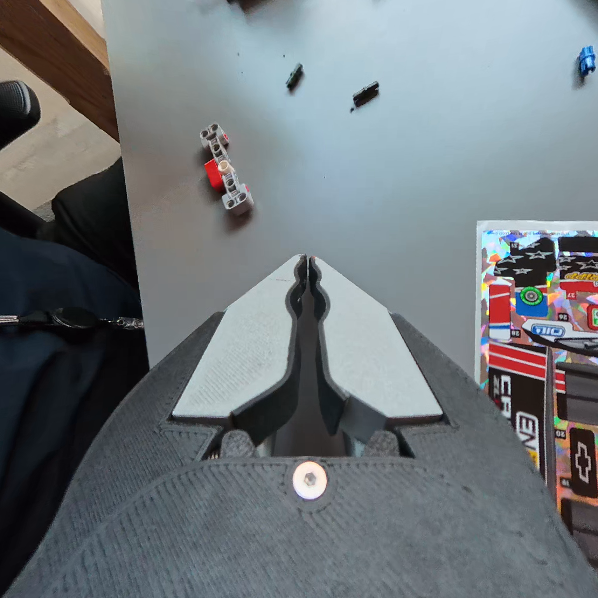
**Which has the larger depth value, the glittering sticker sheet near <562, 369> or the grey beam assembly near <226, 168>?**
grey beam assembly

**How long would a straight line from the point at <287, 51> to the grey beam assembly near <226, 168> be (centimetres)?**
10.0

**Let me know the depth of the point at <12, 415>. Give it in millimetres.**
205

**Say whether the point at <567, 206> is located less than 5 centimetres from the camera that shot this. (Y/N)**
N

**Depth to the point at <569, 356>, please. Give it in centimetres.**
11.5

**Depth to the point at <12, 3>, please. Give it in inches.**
27.5

